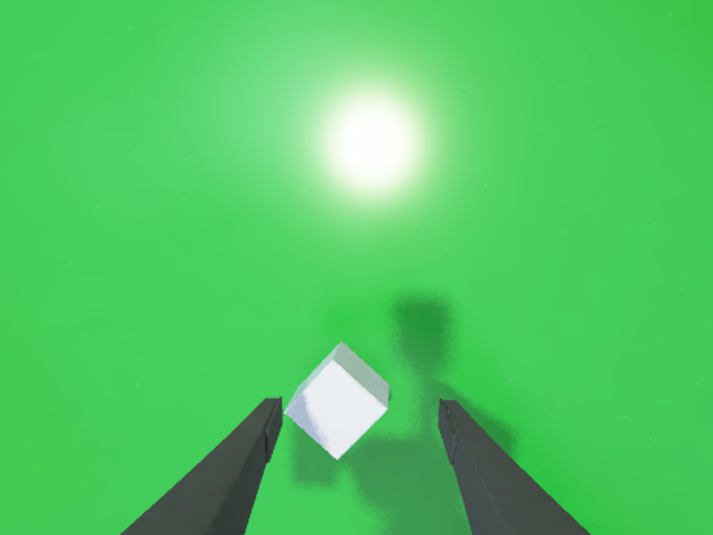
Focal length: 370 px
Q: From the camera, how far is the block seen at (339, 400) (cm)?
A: 21.2 cm
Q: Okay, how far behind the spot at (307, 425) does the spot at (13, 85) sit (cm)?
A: 3.7 cm
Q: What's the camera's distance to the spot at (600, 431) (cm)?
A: 23.7 cm
